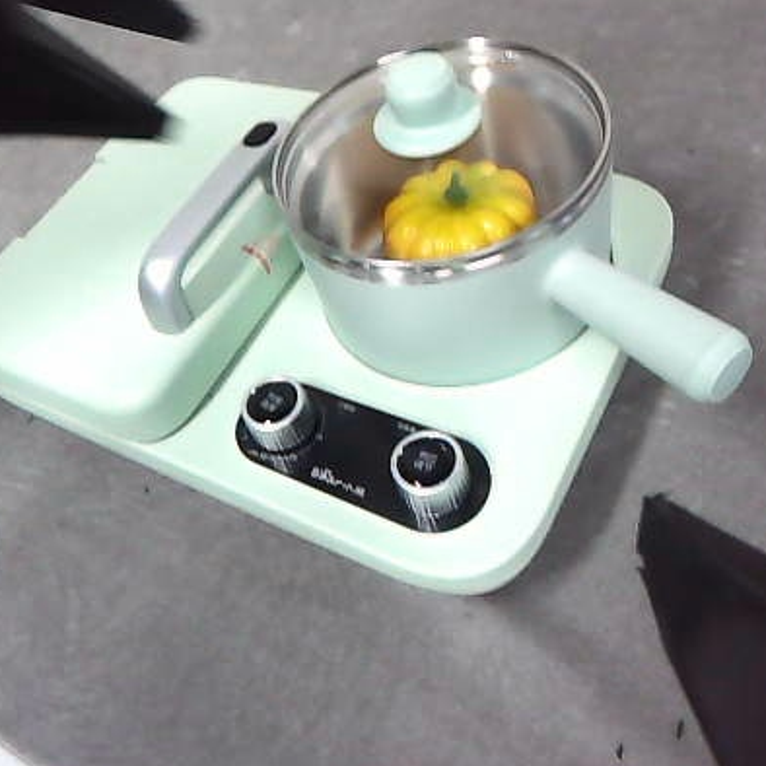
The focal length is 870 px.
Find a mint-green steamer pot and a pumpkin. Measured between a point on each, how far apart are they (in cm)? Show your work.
Mint-green steamer pot: pixel (481, 315), depth ≈ 38.8 cm
Pumpkin: pixel (455, 208), depth ≈ 43.2 cm
Difference across the image ≈ 5.3 cm
Depth difference = 43.2 - 38.8 = 4.4 cm
Straight-line distance = sqrt(difference across the image^2 + depth difference^2) = sqrt(5.3^2 + 4.4^2) = 6.9 cm
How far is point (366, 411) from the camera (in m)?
0.431
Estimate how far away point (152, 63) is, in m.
0.806
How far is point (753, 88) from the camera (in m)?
0.578
